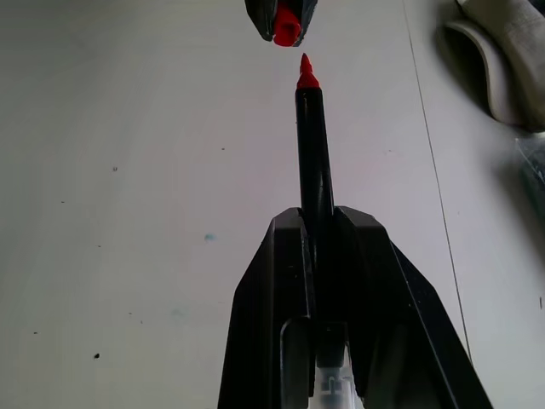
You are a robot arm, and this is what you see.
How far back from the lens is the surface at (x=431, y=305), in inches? 2.5 inches from the camera.
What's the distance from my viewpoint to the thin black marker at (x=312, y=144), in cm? The thin black marker at (x=312, y=144) sits about 9.9 centimeters away.
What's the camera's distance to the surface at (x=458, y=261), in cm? Roughly 27.7 centimeters.
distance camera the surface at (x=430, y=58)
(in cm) It's roughly 38.4 centimeters from the lens.
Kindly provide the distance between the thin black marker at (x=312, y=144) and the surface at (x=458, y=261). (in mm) Around 239 millimeters.
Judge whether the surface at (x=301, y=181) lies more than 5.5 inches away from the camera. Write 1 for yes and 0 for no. 0
